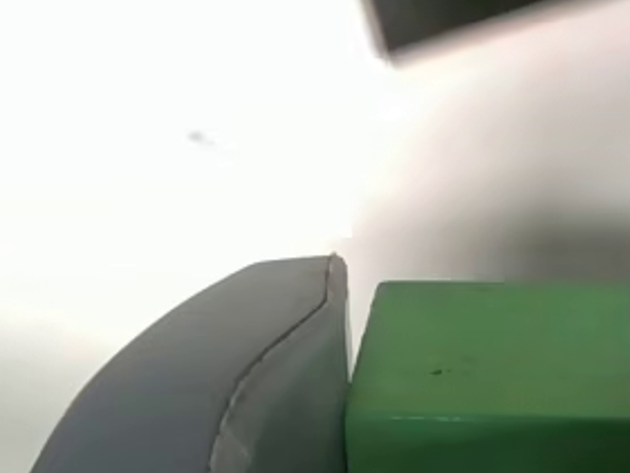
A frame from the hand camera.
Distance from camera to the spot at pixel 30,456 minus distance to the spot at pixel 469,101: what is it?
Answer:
63 millimetres.
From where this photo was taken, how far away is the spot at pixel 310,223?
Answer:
251 millimetres.
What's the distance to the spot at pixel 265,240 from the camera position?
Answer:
255 millimetres.
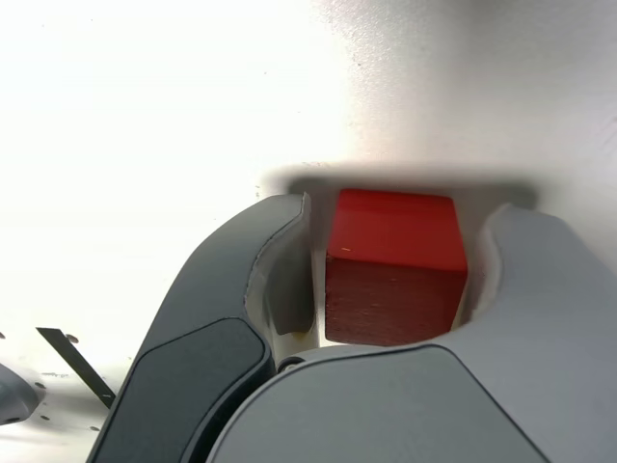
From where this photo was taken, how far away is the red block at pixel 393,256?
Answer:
110 millimetres.
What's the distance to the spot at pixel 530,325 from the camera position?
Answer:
63 millimetres.
